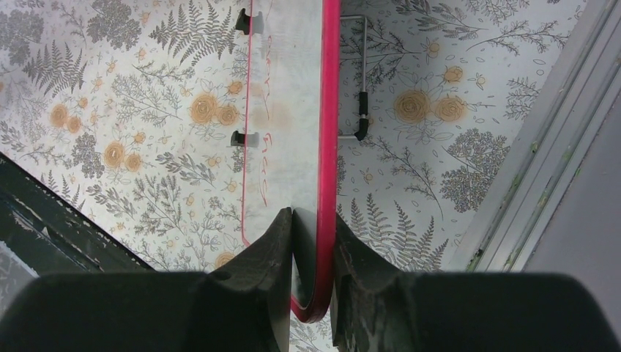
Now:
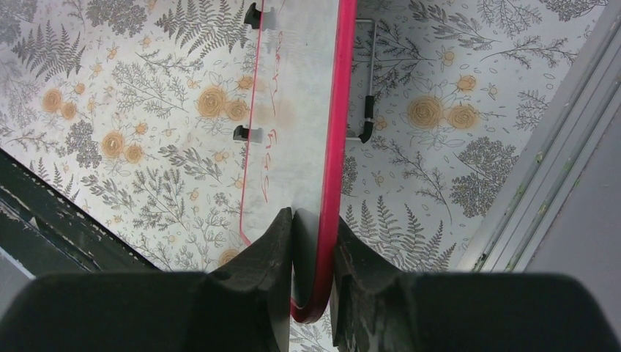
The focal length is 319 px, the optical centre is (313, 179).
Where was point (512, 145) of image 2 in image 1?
[503, 135]
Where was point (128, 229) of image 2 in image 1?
[130, 236]
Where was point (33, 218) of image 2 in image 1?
[45, 228]
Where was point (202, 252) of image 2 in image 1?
[199, 256]
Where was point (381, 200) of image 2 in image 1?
[370, 198]
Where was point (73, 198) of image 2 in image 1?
[80, 207]
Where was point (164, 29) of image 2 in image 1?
[157, 41]
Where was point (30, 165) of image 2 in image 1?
[41, 177]
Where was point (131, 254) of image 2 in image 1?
[133, 260]
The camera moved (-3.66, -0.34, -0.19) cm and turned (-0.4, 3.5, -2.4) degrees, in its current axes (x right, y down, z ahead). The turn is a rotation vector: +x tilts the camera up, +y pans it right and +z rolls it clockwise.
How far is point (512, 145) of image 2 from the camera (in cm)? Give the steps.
Same point in image 1: (503, 135)
Lens distortion: small
Without the rotation = (503, 135) rotated by (0.4, -3.5, 2.4) degrees = (479, 142)
Parallax in x = 479 − 512 = -33 px
Pixels from centre = 479 − 313 = 166 px
Depth = (focal length × move right − pixels from centre × move ahead) / parallax = (319 × (-3.66) − 166 × (-0.19)) / (-33) = (-1167.54 − (-31.54)) / (-33) = -1136 / (-33) = 34.4 cm
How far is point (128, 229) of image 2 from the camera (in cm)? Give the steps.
Same point in image 1: (130, 236)
Lens distortion: small
Without the rotation = (130, 236) rotated by (0.4, -3.5, 2.4) degrees = (101, 227)
Parallax in x = 101 − 128 = -27 px
Pixels from centre = 101 − 313 = -212 px
Depth = (focal length × move right − pixels from centre × move ahead) / parallax = (319 × (-3.66) − (-212) × (-0.19)) / (-27) = (-1167.54 − 40.28) / (-27) = -1207.82 / (-27) = 44.7 cm
